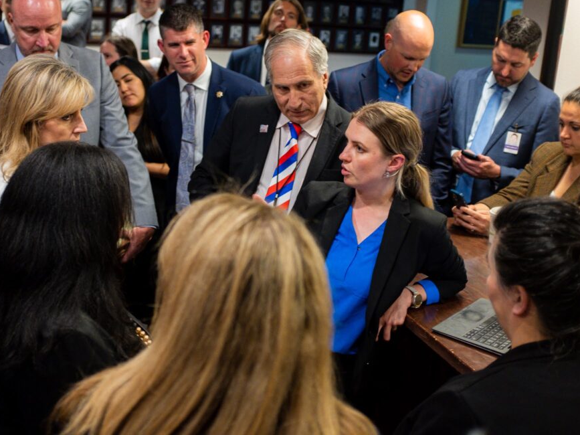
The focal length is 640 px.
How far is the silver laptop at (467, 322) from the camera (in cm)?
201.2
